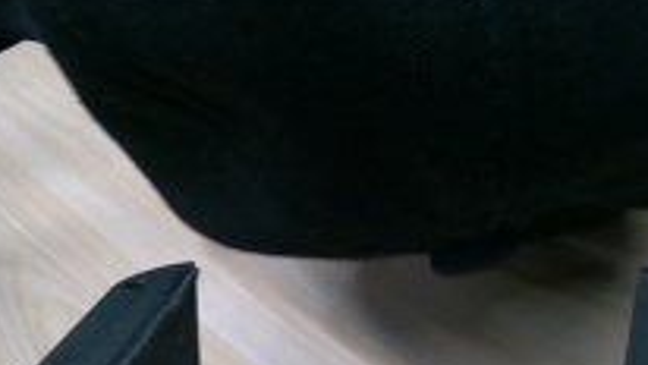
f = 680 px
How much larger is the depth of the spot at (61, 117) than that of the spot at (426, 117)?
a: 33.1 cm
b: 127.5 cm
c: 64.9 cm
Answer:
a
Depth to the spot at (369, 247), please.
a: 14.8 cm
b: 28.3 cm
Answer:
a
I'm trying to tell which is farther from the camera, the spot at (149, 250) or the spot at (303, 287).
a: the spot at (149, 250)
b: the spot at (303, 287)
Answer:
a
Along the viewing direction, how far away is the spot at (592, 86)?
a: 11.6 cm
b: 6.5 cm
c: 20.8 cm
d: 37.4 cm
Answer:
a
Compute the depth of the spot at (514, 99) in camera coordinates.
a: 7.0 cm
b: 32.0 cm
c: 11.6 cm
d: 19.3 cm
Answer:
c
